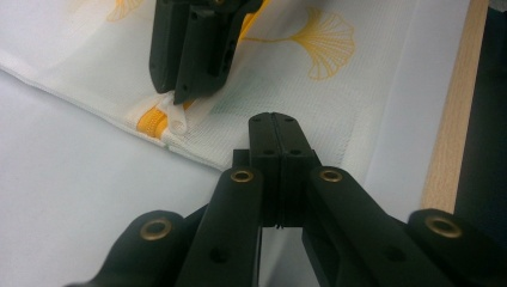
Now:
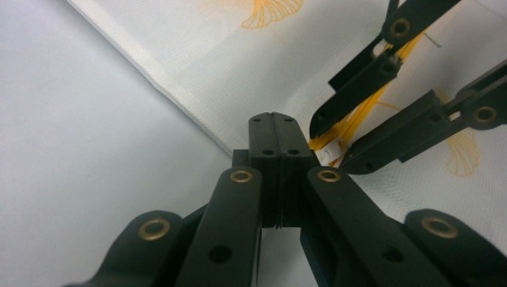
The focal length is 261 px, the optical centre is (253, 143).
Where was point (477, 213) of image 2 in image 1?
[351, 108]
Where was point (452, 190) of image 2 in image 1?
[324, 95]
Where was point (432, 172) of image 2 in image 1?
[302, 85]
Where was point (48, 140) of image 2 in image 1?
out of view
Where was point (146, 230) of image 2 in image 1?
on the gripper
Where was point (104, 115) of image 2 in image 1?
out of view
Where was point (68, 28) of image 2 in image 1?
out of view
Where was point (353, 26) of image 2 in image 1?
out of view
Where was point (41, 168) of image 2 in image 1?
out of view
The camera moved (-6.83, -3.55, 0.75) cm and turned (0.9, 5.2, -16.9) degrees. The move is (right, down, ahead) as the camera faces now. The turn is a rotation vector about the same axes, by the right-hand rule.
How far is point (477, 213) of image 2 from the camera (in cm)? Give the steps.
Same point in image 1: (351, 108)
Lens distortion: small
Without the rotation = (351, 108) rotated by (-0.9, -5.2, 16.9) degrees = (330, 139)
Disparity in x = 330 − 477 = -147 px
Pixels from centre = 330 − 253 = 77 px
Depth = (focal length × move right − pixels from centre × move ahead) ÷ disparity = (261 × (-6.83) − 77 × 0.75) ÷ (-147) = (-1782.63 − 57.75) ÷ (-147) = -1840.38 ÷ (-147) = 12.5 cm
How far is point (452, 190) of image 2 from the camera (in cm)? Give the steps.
Same point in image 1: (324, 95)
Lens distortion: small
Without the rotation = (324, 95) rotated by (-0.9, -5.2, 16.9) degrees = (309, 119)
Disparity in x = 309 − 452 = -143 px
Pixels from centre = 309 − 253 = 56 px
Depth = (focal length × move right − pixels from centre × move ahead) ÷ disparity = (261 × (-6.83) − 56 × 0.75) ÷ (-143) = (-1782.63 − 42) ÷ (-143) = -1824.63 ÷ (-143) = 12.8 cm
